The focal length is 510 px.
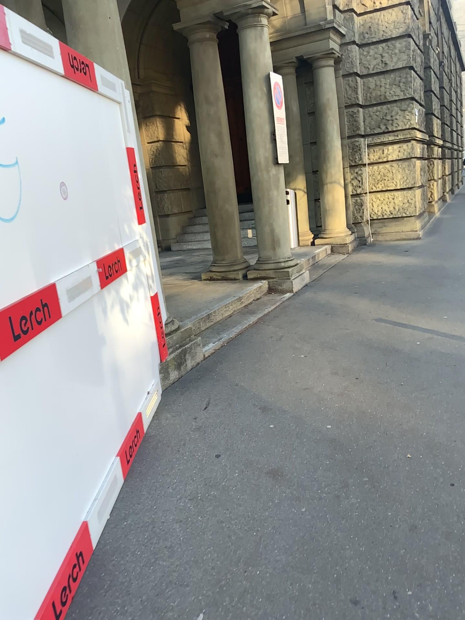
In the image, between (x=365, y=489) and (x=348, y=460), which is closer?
(x=365, y=489)

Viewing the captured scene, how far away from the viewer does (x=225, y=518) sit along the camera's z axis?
2.27m

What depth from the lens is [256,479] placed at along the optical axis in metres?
2.54

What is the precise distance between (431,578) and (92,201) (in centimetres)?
221

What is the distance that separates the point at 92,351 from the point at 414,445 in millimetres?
1710

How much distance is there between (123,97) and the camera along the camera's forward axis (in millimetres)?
3443

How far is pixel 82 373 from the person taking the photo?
2309mm

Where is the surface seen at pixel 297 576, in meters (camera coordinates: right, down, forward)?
(0.25, 1.01, 1.91)

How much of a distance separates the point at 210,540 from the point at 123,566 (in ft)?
1.19

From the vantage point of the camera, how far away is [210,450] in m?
2.85

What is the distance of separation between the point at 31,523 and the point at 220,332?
320cm

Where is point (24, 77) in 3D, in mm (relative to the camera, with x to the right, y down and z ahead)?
(-783, -853, 1945)

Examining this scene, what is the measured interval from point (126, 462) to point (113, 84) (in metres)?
2.26

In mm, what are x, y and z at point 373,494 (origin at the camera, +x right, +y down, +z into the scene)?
(641, 865, 2332)

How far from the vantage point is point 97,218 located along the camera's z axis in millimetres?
2670

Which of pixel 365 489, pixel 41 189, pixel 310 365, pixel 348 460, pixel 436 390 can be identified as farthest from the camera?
pixel 310 365

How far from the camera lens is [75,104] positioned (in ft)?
8.14

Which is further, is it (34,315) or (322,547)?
(322,547)

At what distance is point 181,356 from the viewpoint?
13.5 feet

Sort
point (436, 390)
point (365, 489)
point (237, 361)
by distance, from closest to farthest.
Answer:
point (365, 489), point (436, 390), point (237, 361)

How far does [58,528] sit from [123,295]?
1.43 m

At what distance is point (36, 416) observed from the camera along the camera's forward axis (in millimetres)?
1830

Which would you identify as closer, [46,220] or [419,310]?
[46,220]
